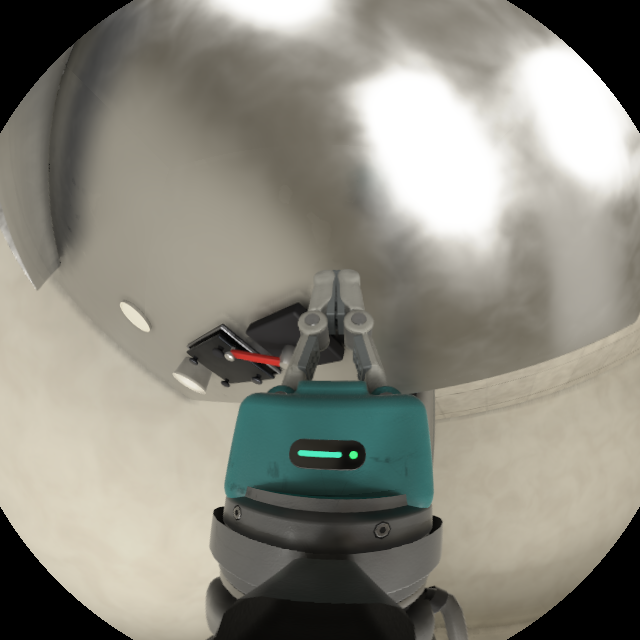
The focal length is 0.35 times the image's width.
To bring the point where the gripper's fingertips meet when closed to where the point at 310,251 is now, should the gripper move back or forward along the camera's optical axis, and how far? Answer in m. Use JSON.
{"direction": "forward", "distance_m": 0.081}

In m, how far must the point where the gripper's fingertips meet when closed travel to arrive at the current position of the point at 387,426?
0.080

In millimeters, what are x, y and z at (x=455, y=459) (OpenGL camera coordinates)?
(1714, -1764, -2070)

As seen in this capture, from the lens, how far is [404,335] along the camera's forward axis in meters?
0.254

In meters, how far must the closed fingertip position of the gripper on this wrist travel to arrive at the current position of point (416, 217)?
0.098

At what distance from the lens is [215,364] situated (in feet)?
1.350

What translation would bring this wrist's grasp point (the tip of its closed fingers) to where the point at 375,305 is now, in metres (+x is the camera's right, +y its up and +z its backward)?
(0.050, 0.001, -0.112)

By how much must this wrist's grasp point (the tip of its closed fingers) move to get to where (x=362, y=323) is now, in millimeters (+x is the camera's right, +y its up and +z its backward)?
(8, -16, 28)

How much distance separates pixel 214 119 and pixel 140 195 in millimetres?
143

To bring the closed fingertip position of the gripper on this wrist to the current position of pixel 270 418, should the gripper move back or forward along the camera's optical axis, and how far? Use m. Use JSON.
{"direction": "back", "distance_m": 0.063}

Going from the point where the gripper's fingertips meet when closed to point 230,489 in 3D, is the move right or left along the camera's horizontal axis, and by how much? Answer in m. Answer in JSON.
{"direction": "left", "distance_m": 0.032}

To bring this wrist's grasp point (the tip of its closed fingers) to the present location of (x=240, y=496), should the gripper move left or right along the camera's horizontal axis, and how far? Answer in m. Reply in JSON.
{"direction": "left", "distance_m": 0.029}

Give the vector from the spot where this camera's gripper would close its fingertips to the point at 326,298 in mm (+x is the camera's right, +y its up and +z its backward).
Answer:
(-6, -5, 15)

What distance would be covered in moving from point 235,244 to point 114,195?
21.3 centimetres

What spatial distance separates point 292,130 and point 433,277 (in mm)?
172

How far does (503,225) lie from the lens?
0.418ft

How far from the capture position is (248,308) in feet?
0.934

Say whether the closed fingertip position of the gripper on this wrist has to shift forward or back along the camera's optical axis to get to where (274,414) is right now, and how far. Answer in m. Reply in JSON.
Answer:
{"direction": "back", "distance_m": 0.062}

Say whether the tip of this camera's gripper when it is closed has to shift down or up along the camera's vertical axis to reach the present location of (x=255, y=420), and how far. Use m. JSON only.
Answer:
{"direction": "down", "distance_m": 0.043}

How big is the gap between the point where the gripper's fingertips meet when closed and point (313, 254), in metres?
0.096
